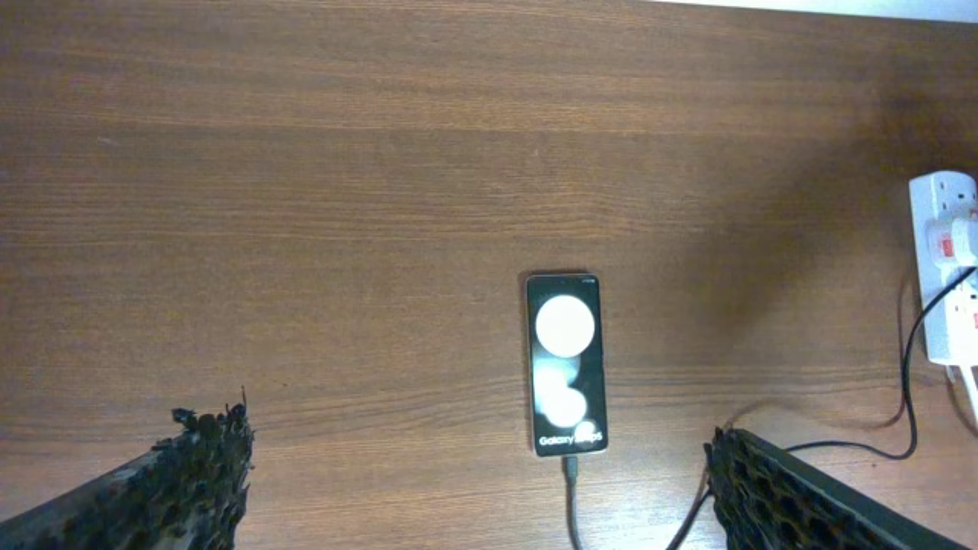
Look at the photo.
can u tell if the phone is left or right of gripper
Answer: Right
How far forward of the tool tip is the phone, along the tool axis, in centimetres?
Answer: 31.7 cm
